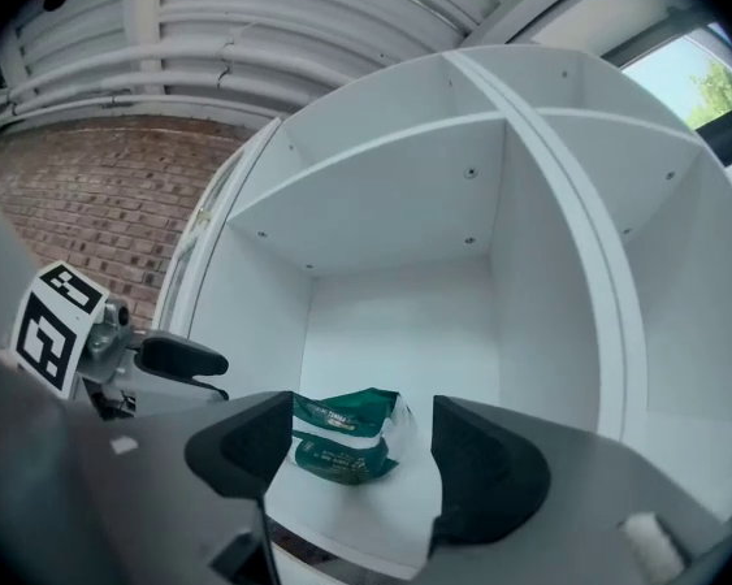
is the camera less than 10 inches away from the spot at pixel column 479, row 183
yes

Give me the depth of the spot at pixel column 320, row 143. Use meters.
0.424 meters

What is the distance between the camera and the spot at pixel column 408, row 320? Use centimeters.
33.5 centimeters

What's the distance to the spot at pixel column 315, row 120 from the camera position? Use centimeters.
36.6 centimeters

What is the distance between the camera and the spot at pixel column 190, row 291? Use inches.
8.6 inches

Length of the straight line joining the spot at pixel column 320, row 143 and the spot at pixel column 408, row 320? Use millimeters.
473 millimeters

